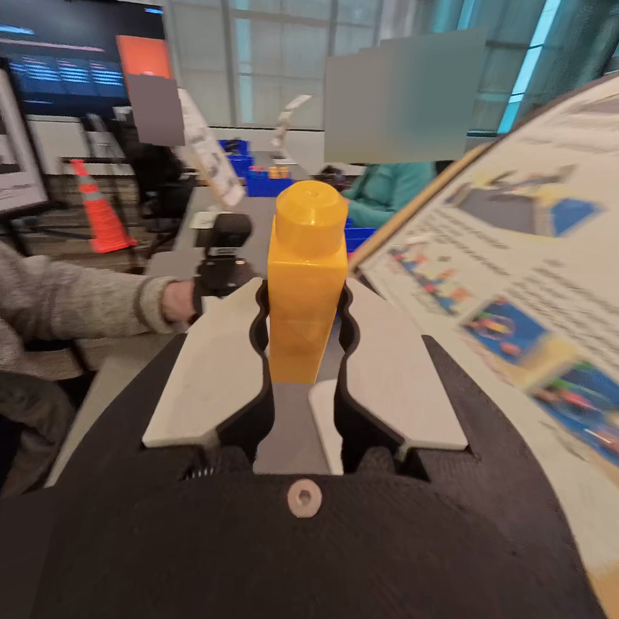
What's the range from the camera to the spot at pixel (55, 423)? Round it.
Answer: 0.38 m
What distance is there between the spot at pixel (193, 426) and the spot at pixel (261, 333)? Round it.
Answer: 0.04 m
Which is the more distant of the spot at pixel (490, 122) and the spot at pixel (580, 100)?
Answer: the spot at pixel (490, 122)
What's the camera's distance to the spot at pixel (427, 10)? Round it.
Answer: 3.88 m
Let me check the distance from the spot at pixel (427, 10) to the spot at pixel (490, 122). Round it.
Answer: 1.99 m
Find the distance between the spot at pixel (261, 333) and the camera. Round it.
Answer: 0.10 m
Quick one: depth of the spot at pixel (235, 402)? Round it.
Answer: 0.07 m
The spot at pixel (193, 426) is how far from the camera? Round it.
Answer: 0.07 m
